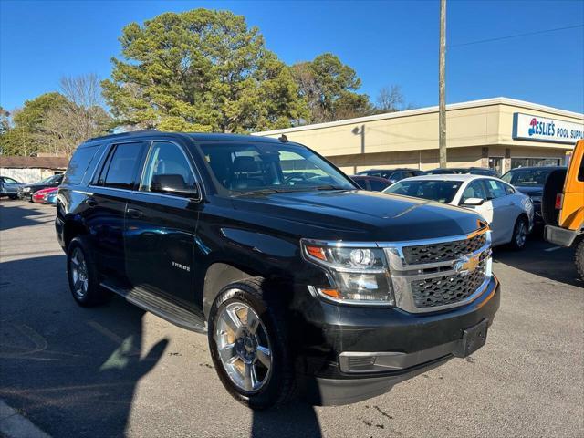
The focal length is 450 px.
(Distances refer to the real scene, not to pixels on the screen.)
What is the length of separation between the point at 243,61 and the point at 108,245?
42.2m

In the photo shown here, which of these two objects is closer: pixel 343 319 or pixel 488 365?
pixel 343 319

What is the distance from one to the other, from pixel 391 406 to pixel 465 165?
2542 centimetres

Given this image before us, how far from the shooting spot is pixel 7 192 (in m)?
29.7

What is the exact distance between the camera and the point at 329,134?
33625 millimetres

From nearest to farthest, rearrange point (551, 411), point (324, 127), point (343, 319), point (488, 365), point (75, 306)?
point (343, 319) → point (551, 411) → point (488, 365) → point (75, 306) → point (324, 127)

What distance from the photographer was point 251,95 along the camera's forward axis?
41844mm

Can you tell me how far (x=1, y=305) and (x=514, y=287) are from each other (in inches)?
274

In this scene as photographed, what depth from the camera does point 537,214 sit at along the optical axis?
11.0m

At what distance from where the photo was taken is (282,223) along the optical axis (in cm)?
298

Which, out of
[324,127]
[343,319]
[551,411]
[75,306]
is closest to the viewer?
[343,319]

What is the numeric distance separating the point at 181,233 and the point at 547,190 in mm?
5900

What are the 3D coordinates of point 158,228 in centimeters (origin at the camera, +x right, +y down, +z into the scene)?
(-118, 8, 396)

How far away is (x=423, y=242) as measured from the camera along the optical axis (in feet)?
9.21

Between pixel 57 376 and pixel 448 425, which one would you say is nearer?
pixel 448 425

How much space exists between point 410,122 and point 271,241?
1058 inches

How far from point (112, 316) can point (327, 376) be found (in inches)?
138

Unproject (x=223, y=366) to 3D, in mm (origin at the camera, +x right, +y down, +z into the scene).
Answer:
(-512, 1094, 3342)

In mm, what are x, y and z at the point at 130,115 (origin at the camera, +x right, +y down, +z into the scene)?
(-15219, -9787, 42531)

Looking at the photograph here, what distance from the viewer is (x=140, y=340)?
14.8 feet

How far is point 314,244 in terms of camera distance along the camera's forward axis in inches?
108

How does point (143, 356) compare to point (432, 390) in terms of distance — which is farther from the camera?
point (143, 356)

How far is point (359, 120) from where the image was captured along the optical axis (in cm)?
3136
